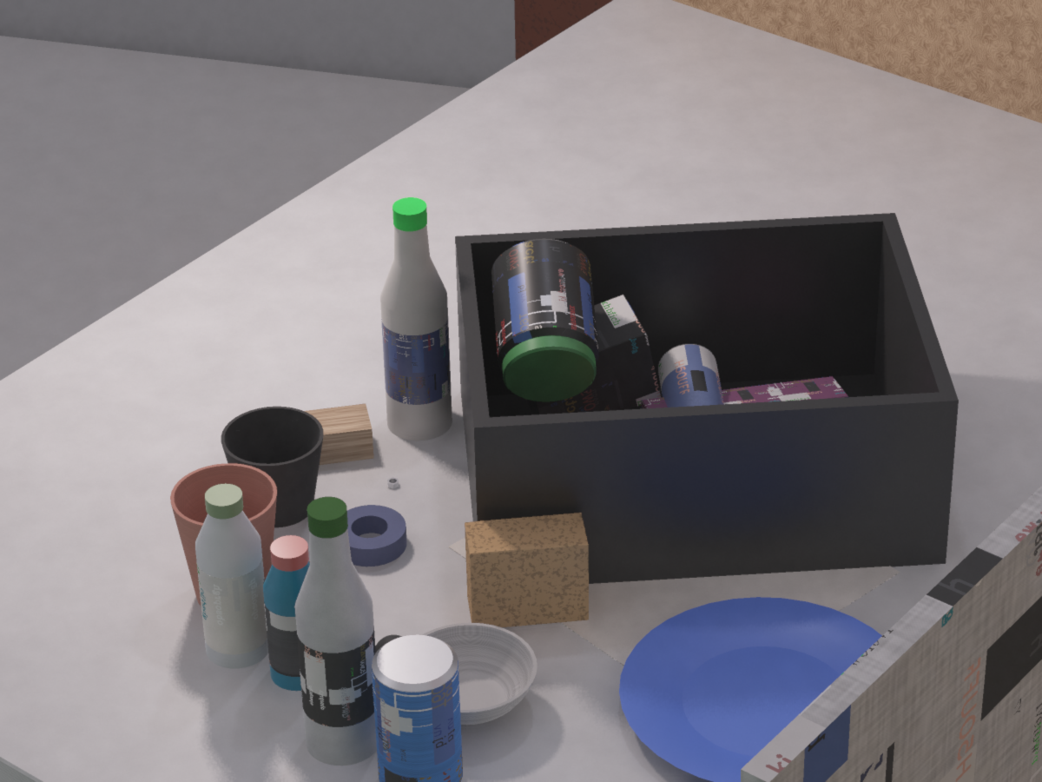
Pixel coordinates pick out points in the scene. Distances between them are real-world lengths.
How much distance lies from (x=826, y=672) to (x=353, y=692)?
39.5 cm

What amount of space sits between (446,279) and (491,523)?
0.517 m

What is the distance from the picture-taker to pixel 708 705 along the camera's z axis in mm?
2379

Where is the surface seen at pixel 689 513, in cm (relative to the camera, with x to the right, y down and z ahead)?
(14.1, 10.3, 248.3)

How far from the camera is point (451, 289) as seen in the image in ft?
9.535

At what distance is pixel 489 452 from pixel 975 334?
24.13 inches

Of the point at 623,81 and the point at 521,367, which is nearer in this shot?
the point at 521,367

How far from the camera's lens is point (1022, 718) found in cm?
205.3

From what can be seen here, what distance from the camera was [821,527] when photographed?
8.206 feet

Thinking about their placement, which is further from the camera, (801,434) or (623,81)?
(623,81)

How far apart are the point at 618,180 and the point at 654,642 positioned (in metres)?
0.772

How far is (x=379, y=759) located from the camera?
229.1 cm

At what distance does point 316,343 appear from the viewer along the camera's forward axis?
9.291ft

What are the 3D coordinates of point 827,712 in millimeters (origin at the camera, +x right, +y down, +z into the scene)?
(187, 195, 1802)

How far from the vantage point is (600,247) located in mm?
2666

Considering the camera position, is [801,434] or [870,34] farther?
[870,34]

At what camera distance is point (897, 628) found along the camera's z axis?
6.123 feet
